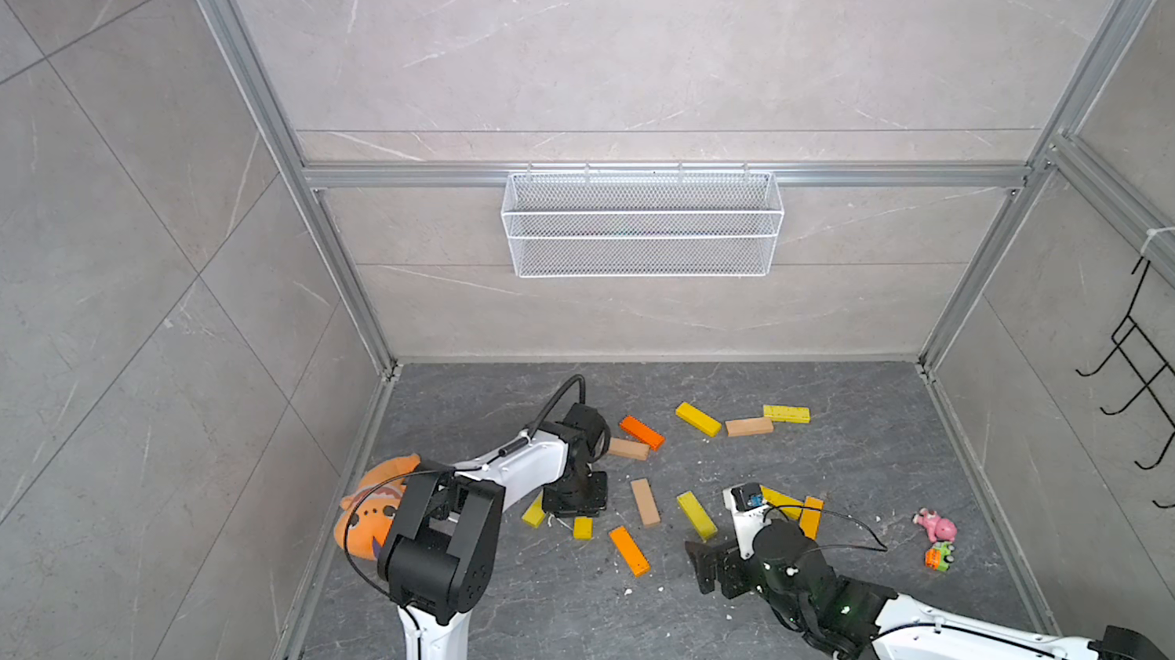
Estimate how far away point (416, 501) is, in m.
0.55
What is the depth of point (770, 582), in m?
0.65
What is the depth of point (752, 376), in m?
1.21
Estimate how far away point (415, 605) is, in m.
0.56
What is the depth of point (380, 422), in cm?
115.2
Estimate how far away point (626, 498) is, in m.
1.02
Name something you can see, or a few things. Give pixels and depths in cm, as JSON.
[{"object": "orange block", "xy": [634, 556], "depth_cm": 93.7}, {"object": "tan block", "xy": [756, 424], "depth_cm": 112.0}]
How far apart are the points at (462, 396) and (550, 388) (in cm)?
17.9
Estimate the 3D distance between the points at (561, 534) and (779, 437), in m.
0.46
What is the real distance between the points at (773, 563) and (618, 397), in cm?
60.4
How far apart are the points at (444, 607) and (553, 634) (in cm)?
36.9
